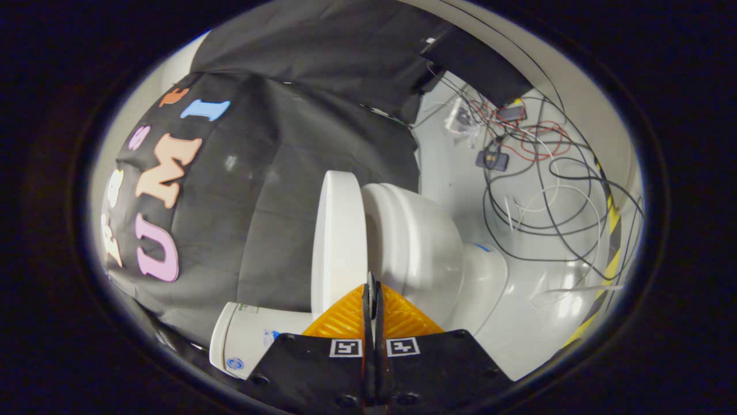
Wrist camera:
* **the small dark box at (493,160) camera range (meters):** 0.432
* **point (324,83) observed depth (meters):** 0.727
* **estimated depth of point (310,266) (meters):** 0.669
